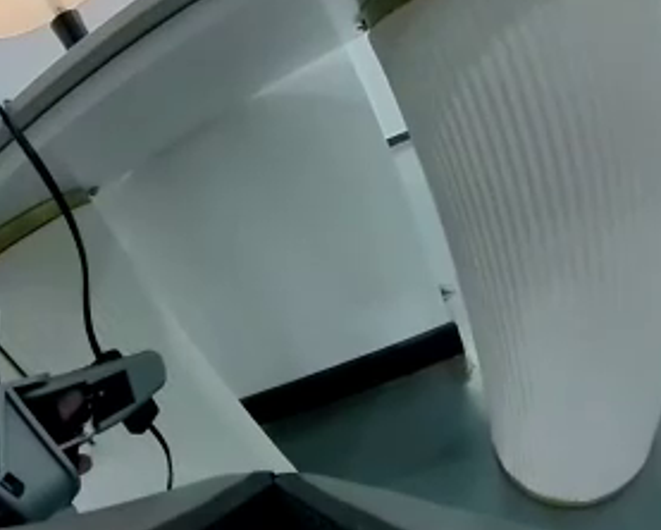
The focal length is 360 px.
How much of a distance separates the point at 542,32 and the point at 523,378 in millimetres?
350

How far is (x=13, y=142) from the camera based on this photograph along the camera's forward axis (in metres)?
0.165

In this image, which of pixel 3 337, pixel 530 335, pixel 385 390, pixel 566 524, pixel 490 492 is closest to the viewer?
pixel 3 337

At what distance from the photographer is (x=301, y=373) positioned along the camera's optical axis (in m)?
0.871

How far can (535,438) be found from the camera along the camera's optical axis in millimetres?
439

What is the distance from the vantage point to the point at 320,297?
799 millimetres

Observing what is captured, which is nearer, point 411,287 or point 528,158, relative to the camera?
point 528,158

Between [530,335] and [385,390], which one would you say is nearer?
[530,335]

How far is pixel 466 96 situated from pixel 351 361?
69.5cm

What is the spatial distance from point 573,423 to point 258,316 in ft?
2.071

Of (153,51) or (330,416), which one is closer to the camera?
(153,51)

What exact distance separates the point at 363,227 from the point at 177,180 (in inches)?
15.37

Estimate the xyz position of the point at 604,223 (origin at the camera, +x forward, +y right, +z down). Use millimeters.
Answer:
(273, 229, -38)

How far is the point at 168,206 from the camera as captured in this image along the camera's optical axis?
0.700 metres

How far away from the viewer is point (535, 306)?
337mm

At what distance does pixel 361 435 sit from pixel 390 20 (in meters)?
0.765

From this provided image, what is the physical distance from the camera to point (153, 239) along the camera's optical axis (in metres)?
0.724

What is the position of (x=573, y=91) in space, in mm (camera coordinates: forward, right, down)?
(231, 176, -125)

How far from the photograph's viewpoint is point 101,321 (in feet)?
1.185

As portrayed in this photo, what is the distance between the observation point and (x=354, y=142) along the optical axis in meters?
0.685

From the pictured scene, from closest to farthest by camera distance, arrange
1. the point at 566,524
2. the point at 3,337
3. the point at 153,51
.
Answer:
the point at 153,51 → the point at 3,337 → the point at 566,524

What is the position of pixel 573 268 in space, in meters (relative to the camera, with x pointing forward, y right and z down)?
(0.299, 0.216, 0.000)

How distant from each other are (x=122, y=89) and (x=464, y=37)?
0.766ft
